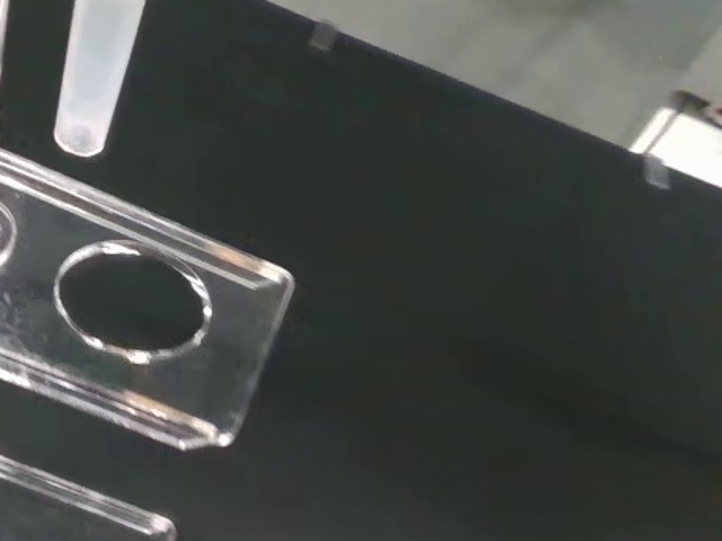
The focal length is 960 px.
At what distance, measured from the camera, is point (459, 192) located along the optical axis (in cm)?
72.6

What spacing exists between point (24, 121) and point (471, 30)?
0.602 metres

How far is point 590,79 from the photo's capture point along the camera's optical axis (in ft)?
3.674

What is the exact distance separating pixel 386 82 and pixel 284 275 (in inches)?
20.39

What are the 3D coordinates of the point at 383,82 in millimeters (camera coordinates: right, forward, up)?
(18, 797, 155)

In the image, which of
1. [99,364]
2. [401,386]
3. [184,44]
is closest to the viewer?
[99,364]

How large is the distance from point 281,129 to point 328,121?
46 millimetres

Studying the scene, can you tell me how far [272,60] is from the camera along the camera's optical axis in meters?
0.760

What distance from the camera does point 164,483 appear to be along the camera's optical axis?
0.457 metres

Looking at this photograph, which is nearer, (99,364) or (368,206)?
(99,364)

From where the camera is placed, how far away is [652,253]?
2.501 ft

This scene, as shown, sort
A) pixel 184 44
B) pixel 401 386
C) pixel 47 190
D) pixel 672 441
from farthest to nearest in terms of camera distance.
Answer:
pixel 184 44 → pixel 672 441 → pixel 401 386 → pixel 47 190

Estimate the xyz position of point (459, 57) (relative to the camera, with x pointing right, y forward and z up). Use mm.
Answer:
(109, 1096, 239)

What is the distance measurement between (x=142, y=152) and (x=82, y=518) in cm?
27.4

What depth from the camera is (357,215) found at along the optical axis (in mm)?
661

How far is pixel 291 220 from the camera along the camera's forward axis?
2.071 feet

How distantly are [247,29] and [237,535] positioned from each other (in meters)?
0.459

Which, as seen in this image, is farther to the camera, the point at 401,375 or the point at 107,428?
the point at 401,375

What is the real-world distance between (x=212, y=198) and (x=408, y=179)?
0.163 m

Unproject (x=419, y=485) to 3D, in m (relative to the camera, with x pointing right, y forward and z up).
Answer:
(0.032, 0.516, -0.116)

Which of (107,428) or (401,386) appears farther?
(401,386)

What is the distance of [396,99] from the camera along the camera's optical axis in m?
0.787

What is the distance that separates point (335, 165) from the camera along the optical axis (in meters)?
0.692
